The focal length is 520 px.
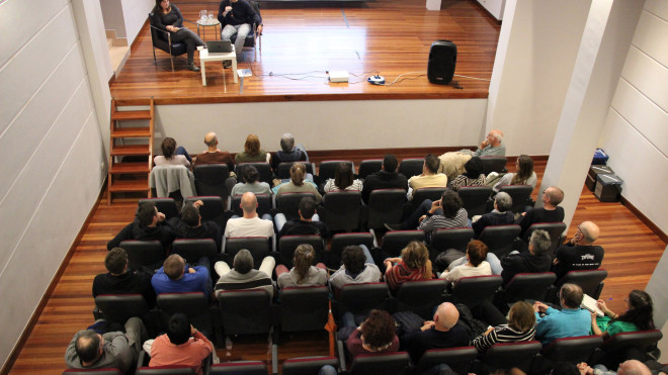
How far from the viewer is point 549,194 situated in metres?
4.67

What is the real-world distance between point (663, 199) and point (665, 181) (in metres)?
0.21

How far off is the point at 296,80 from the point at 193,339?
4679mm

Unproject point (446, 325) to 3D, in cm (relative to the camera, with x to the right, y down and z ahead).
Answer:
(70, 86, 323)

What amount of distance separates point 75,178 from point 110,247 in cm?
162

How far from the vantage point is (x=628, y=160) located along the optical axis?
6395 millimetres

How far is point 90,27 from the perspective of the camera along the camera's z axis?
19.5 feet

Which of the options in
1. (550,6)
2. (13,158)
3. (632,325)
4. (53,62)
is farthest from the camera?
(550,6)

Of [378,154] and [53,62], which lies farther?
[378,154]

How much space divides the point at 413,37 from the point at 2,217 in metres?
6.85

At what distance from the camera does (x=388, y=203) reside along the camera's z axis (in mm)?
5000

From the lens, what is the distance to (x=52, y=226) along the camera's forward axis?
496cm

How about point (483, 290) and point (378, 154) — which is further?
point (378, 154)

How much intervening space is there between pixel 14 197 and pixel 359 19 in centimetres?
696

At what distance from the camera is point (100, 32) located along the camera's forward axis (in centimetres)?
646

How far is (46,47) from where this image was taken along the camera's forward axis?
5.04 meters

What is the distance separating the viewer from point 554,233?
4641 mm

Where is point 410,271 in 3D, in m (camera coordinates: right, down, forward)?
(0.56, 0.62, 3.84)

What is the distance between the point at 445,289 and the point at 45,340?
3399mm

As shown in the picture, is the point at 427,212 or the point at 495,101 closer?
the point at 427,212

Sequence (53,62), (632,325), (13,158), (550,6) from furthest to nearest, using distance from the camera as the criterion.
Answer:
(550,6), (53,62), (13,158), (632,325)

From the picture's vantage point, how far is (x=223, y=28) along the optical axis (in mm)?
8039

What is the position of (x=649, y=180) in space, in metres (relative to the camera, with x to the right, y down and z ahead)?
(3.66, -0.08, 6.03)
